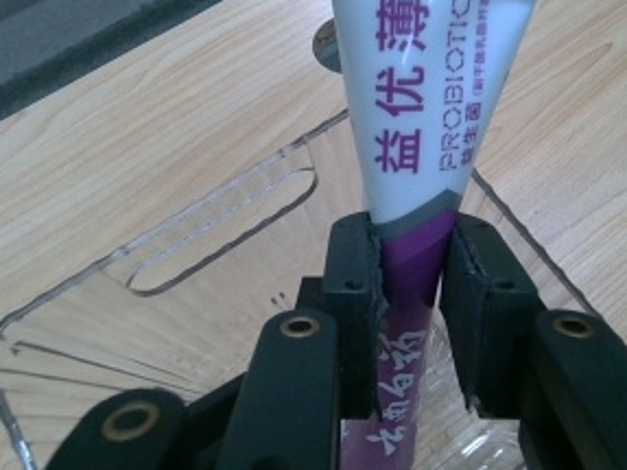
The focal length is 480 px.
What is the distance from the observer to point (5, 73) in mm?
1160

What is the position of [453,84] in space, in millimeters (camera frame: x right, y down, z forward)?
(22, -23, 71)

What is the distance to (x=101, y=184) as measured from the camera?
0.259 m

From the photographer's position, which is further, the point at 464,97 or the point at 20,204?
the point at 20,204

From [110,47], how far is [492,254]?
1.296 m

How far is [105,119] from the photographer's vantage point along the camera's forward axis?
0.910 feet

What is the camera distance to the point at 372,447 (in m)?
0.116

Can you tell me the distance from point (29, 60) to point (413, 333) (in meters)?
1.343

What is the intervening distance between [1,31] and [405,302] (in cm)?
146.2

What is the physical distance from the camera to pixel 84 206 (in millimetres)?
255

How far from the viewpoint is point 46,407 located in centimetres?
10.9

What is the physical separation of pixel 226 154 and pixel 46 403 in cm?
16.8

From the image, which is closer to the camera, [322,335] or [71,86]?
[322,335]

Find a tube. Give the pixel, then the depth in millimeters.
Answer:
[420,149], 76 millimeters

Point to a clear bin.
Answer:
(226, 197)

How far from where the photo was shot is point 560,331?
0.221 ft

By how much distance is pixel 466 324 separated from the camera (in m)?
0.080

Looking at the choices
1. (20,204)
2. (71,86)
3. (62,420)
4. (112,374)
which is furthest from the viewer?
(71,86)

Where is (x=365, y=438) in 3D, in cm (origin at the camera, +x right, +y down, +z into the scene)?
(1.3, 4.9, 11.5)
